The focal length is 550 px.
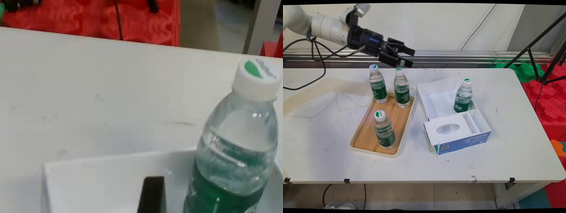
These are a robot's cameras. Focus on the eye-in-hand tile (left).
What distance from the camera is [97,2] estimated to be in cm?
101.4

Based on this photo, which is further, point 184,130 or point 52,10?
point 52,10

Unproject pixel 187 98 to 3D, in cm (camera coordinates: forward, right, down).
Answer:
(66.6, 5.5, -0.9)

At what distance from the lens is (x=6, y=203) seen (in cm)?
51.8

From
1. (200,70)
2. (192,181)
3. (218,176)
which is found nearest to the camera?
(218,176)

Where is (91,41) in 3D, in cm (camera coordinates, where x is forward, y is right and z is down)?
(74.4, -6.7, -8.6)

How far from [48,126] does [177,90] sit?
16.6 centimetres

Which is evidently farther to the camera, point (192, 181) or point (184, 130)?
point (184, 130)

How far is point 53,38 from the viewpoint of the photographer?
0.74m

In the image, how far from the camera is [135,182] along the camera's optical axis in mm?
478

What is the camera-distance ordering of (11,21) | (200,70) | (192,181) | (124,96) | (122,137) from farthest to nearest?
(11,21), (200,70), (124,96), (122,137), (192,181)

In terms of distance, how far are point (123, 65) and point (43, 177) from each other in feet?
0.94

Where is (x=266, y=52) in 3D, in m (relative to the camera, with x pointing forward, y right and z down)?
(0.953, 0.217, -0.094)

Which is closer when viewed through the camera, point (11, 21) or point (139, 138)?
point (139, 138)

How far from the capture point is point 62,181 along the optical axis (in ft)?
1.49

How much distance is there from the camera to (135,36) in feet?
2.84

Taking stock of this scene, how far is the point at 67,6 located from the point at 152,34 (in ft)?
0.50

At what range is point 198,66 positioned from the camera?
28.52 inches

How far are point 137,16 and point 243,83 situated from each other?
556mm

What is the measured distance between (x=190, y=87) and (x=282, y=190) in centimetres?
24.9

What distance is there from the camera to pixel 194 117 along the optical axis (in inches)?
25.18

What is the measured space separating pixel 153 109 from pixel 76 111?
0.288ft

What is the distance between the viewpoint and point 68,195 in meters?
0.47
